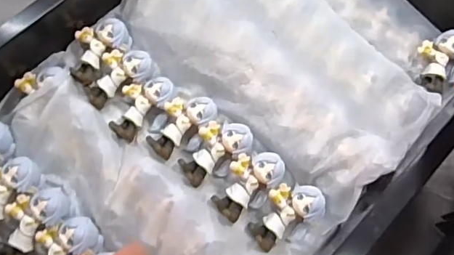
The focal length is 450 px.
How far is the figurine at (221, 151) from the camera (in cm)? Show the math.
Opposite edges: (184, 175), (249, 128)
Real span ≈ 6.4 cm
Apparent span = sqrt((249 - 184)^2 + (175 - 128)^2) = 80 px
Depth = focal length * real span / apparent span = 450 * 6.4 / 80 = 36.0 cm
